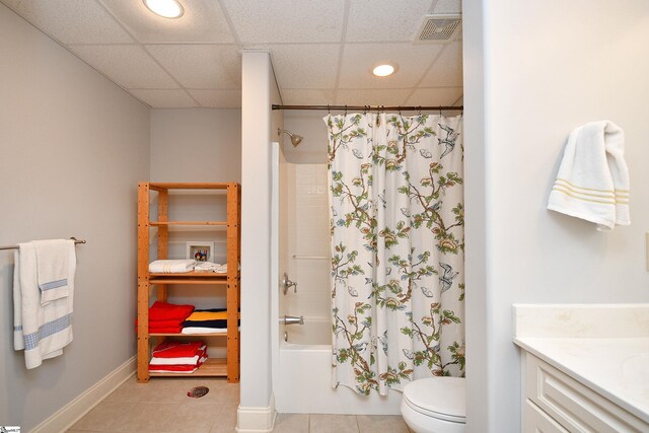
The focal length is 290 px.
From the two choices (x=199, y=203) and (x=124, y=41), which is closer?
(x=124, y=41)

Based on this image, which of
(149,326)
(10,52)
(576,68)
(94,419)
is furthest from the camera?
(149,326)

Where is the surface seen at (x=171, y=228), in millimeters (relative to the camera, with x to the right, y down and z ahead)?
(-1359, 108, 2621)

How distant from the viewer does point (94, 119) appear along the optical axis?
2.02m

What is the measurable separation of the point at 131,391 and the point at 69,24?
2.36 metres

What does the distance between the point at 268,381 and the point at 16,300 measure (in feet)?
4.37

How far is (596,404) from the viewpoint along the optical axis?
690 millimetres

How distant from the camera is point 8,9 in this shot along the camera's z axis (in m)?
1.44

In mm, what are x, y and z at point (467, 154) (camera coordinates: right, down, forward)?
(514, -222, 1055)

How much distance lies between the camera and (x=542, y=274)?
0.95 metres

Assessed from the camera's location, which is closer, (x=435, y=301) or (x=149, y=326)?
(x=435, y=301)

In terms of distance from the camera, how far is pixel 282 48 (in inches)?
69.0

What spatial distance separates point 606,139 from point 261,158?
1.50m

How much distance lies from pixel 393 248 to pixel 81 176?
2053 millimetres

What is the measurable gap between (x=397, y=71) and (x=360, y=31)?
53 cm

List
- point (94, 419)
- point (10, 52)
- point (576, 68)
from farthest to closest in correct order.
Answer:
point (94, 419) → point (10, 52) → point (576, 68)

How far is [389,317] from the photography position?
6.06 ft

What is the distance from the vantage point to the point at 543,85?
95 cm

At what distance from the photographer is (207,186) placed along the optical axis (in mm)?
2297

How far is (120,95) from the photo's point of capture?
2.26 meters

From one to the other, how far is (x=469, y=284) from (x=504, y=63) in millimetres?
747

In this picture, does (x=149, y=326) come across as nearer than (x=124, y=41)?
No

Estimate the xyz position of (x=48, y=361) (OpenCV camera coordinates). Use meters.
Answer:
(-1.56, 0.82, 1.67)
